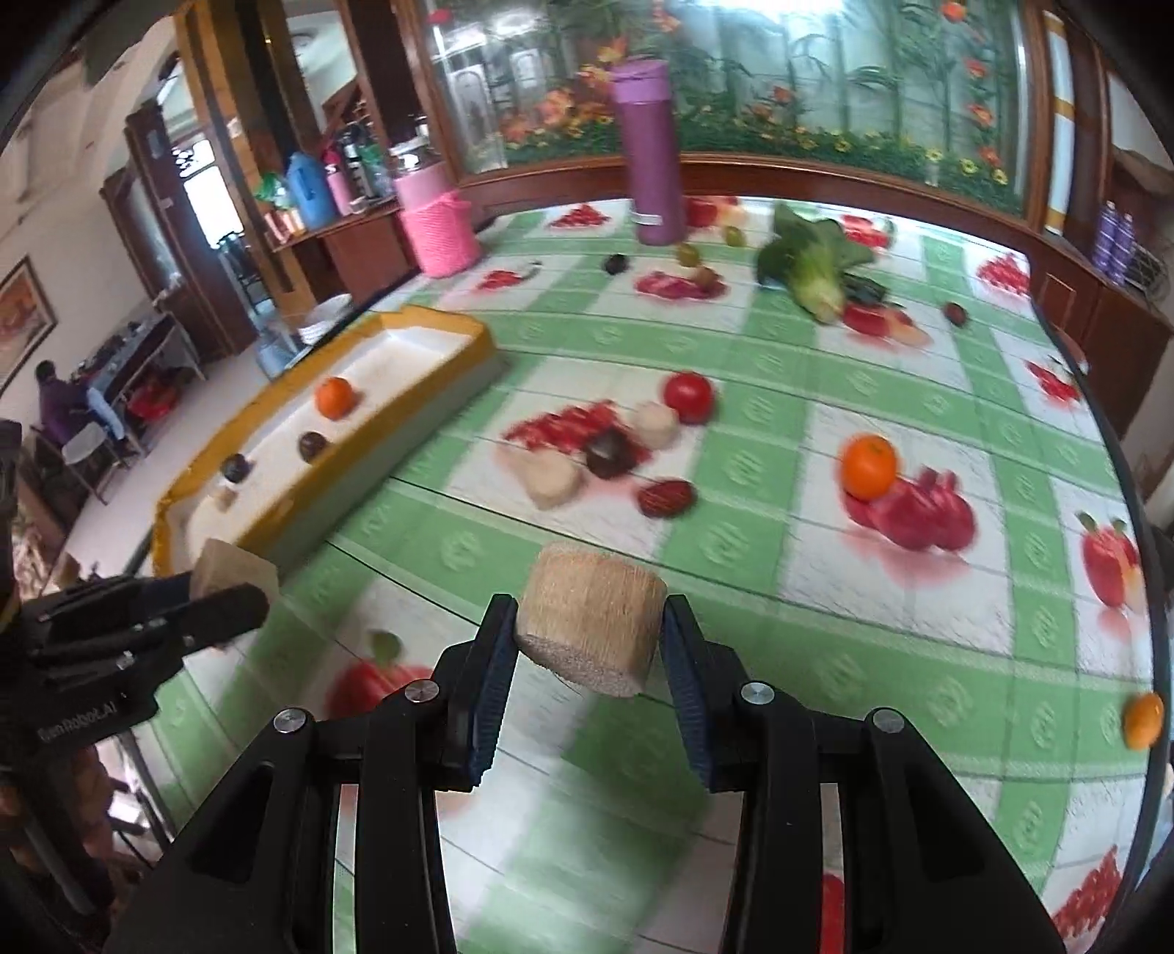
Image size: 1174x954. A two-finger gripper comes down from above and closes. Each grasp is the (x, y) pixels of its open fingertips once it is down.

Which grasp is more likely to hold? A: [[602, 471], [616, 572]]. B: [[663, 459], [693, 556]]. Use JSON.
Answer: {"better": "B", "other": "misses"}

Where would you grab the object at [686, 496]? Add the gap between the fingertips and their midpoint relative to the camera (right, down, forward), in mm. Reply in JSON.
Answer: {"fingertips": [[659, 460], [671, 560]], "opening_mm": 62, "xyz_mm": [41, 8, 221]}

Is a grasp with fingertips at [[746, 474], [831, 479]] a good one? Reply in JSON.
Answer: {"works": false, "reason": "misses"}

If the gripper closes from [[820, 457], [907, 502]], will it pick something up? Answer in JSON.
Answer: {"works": true}

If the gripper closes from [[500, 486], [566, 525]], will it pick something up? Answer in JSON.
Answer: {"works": false, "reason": "slips"}

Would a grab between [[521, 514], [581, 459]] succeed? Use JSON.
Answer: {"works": false, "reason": "blocked"}

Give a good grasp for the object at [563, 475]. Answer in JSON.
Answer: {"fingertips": [[515, 453], [601, 522]]}

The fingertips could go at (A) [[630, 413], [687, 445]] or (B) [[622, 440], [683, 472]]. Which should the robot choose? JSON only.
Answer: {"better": "A", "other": "slips"}

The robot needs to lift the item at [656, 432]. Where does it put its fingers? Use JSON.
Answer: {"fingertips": [[646, 397], [698, 443]]}

